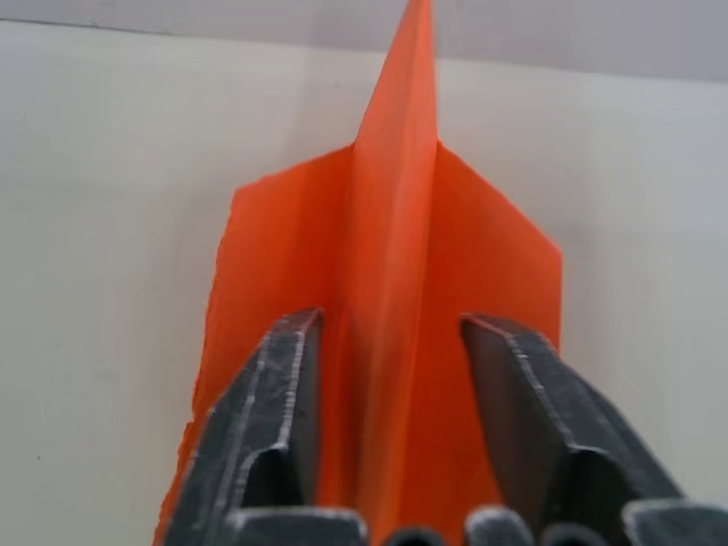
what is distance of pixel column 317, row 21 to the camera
approx. 16.2 centimeters

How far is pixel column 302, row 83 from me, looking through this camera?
approx. 15.2 centimeters

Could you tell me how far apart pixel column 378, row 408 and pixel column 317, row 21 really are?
approx. 14.2 centimeters

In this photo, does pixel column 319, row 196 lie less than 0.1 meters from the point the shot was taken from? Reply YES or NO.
NO

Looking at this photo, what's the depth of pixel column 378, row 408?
approx. 8.6 centimeters

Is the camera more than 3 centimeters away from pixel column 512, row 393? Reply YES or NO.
YES

